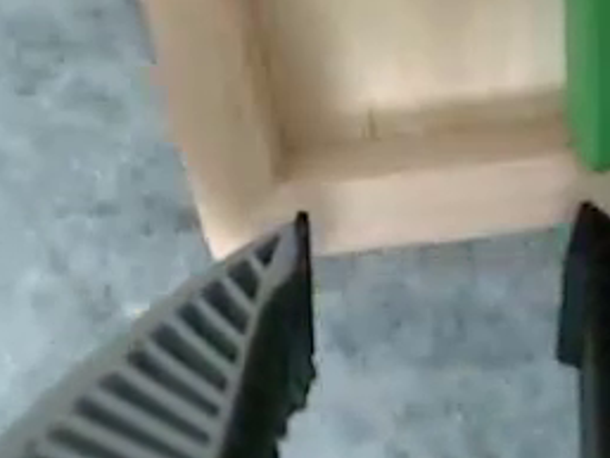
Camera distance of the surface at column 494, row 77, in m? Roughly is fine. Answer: That's 0.12 m.
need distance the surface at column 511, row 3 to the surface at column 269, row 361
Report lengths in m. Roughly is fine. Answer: I'd say 0.05 m.
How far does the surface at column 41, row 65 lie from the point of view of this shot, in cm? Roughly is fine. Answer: That's 12 cm.
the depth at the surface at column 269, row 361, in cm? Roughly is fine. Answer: Around 11 cm.
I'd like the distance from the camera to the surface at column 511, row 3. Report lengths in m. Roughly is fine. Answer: Roughly 0.11 m from the viewpoint.
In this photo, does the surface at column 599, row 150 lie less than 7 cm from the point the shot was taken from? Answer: No
